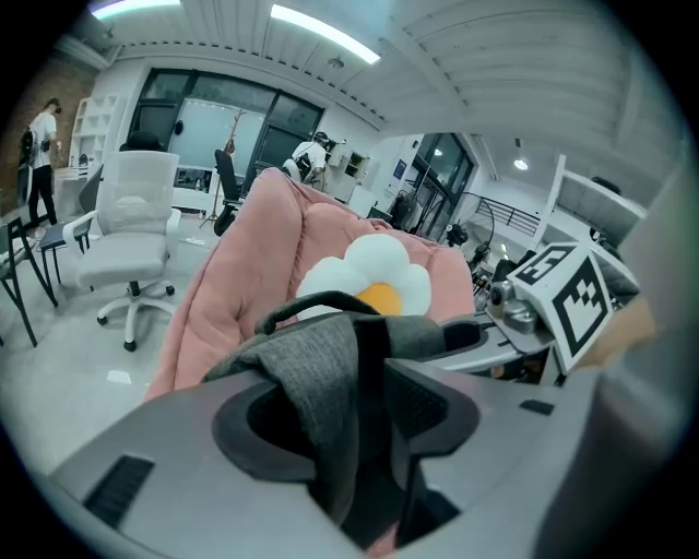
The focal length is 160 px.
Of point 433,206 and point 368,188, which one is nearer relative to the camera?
point 368,188

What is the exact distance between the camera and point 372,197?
3.19 metres

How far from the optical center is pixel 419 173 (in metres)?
4.26

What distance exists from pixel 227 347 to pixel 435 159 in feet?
20.65

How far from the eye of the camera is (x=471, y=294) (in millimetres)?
430

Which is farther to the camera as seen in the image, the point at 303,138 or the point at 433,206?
the point at 433,206

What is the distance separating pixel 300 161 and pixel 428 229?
208.07 inches

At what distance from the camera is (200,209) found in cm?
217.3

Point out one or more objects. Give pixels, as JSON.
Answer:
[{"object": "grey fabric strap", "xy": [318, 371]}]

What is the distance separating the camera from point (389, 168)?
3.45 metres

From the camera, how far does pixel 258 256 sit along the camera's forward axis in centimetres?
26.0

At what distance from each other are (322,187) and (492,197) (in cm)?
738.5

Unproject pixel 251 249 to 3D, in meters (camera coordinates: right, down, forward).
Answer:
(-0.162, -0.049, 0.251)

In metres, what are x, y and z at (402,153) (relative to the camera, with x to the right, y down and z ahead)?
(1.320, -3.078, 3.360)

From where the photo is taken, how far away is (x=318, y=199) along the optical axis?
38.7 centimetres

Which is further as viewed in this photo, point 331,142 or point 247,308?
point 331,142

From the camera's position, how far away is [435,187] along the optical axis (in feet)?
15.56

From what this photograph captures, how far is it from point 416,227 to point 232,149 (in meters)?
4.71
